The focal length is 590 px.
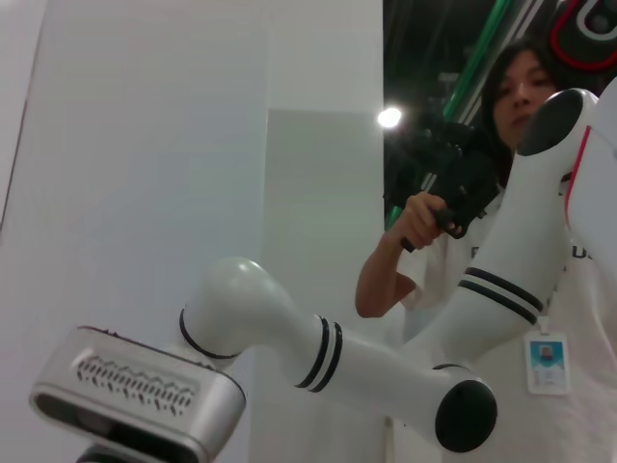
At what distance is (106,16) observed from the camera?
1029 millimetres

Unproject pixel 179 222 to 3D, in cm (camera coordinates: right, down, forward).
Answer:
(-19.7, -1.9, 94.5)

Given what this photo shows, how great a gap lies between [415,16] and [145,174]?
3.83 m

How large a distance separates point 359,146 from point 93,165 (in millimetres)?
1262

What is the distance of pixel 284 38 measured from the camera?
216.3cm

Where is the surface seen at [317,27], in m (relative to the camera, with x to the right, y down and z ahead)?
(0.057, -0.769, 2.193)

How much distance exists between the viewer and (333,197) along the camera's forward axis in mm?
2004

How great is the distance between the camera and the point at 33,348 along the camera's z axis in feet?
2.81

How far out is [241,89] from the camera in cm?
103.6

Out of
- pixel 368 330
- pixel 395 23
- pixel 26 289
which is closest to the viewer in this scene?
pixel 26 289

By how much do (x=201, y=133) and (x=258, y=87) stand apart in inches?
5.48

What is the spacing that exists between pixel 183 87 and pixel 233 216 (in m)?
0.25

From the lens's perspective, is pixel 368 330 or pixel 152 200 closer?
pixel 152 200

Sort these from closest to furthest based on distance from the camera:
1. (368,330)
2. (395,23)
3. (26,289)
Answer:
(26,289), (368,330), (395,23)

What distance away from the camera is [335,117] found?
209.4cm

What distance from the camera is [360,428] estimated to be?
71.98 inches

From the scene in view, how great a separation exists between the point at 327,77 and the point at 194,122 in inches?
48.38

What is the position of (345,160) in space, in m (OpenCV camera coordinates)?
(0.151, -0.258, 2.049)

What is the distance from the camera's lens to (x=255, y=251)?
95.2 centimetres

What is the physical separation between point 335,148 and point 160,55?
43.00 inches

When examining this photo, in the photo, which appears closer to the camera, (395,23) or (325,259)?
(325,259)

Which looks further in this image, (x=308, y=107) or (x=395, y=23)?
(x=395, y=23)

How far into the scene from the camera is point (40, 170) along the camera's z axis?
3.051 feet
